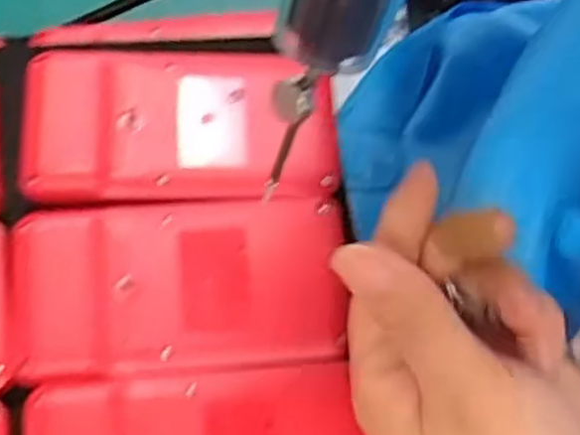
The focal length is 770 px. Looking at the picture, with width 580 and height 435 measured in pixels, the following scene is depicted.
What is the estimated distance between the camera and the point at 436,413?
0.214 metres

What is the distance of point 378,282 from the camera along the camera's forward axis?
220mm

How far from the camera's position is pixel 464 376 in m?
0.212

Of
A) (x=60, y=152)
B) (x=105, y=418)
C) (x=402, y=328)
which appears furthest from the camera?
(x=60, y=152)

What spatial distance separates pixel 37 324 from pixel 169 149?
0.266ft

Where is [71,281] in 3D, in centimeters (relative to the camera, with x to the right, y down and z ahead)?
(-7.8, 2.3, 27.2)

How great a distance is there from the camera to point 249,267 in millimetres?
283

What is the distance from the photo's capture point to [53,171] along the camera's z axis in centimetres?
28.5

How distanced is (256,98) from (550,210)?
0.117 m

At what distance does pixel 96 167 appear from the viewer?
28.8cm

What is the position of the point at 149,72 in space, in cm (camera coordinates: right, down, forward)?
(-5.6, -5.8, 30.5)

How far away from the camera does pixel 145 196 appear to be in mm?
288

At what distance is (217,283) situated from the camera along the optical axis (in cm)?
27.9

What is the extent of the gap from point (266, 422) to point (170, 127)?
0.384ft

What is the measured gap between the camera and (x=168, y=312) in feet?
0.897

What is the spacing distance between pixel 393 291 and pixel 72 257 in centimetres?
12.1

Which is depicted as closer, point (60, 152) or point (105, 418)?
point (105, 418)

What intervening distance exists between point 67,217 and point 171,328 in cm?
5.6

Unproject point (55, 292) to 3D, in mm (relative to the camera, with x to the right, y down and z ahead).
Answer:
(-83, 27, 270)

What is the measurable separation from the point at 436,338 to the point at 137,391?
0.352ft

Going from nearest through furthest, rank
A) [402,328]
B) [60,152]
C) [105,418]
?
[402,328], [105,418], [60,152]

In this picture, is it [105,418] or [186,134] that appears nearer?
[105,418]

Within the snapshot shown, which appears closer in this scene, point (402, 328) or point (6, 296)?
point (402, 328)
